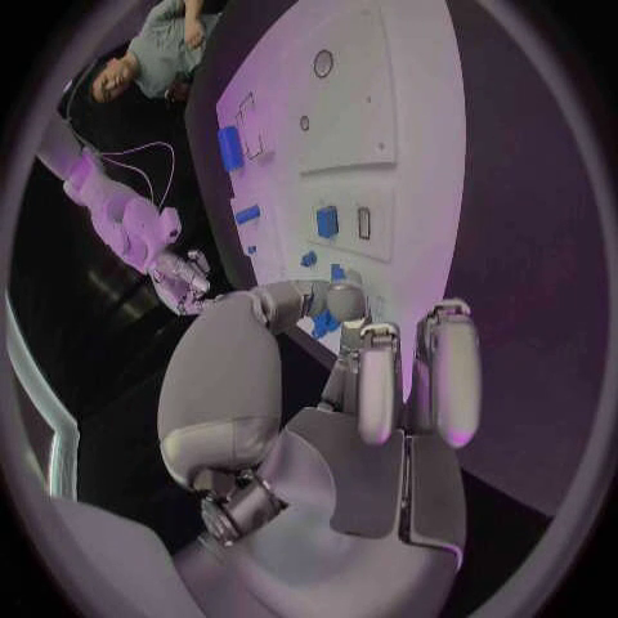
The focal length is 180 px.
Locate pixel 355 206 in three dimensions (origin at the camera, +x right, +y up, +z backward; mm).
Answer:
(41, 76, -148)

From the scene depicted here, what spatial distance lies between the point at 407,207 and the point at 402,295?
0.228 ft

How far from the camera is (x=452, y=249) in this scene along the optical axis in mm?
109

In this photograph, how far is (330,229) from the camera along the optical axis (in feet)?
0.547

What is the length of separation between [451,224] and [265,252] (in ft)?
0.983

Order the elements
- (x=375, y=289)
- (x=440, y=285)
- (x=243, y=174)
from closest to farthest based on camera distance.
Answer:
(x=440, y=285), (x=375, y=289), (x=243, y=174)

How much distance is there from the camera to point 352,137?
11.7 cm

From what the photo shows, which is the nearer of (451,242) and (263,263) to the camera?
(451,242)

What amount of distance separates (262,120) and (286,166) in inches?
2.70

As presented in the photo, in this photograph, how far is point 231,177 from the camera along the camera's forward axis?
1.015 feet

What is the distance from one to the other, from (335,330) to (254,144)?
24.5 cm

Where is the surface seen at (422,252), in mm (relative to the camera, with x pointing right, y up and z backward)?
(95, 39, -129)

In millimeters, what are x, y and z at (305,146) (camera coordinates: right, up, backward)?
(-6, 137, -152)

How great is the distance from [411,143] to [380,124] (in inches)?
1.02

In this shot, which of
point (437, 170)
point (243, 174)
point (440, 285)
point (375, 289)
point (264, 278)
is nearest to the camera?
point (437, 170)

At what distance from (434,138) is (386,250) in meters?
0.086

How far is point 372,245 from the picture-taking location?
15.5cm

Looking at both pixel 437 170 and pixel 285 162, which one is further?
pixel 285 162

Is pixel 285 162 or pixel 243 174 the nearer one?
pixel 285 162

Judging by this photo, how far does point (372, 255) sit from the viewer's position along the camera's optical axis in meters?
0.160

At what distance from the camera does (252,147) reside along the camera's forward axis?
19.0 cm

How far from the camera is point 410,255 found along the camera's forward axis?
138 mm

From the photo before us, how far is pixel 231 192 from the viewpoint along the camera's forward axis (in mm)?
350
